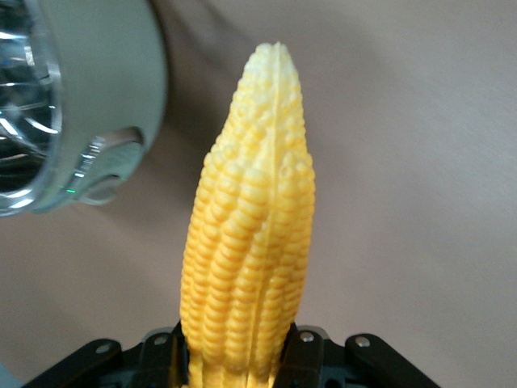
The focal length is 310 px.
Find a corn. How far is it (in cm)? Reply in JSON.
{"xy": [243, 276], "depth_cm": 9.6}
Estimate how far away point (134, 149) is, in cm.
27.4
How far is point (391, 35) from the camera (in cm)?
23.3
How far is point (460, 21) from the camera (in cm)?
21.6
